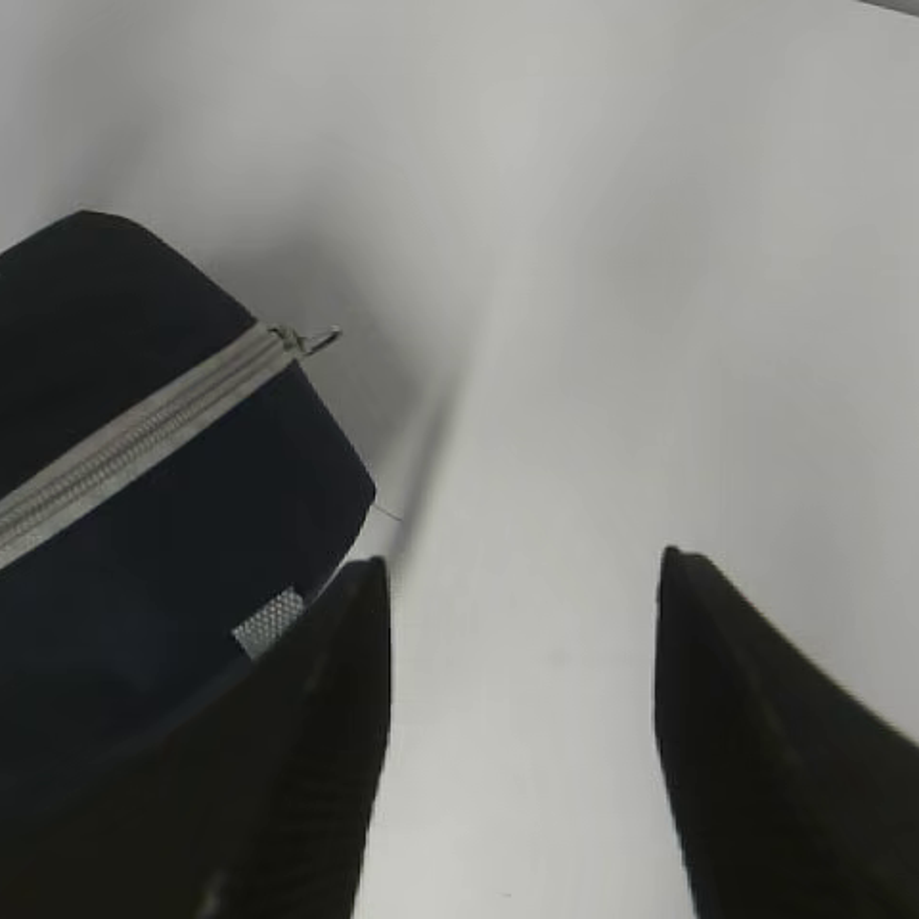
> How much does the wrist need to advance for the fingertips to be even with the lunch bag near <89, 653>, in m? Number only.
0.113
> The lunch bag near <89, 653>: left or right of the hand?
left
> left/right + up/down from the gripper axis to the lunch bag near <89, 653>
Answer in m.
left 0.116 / down 0.091
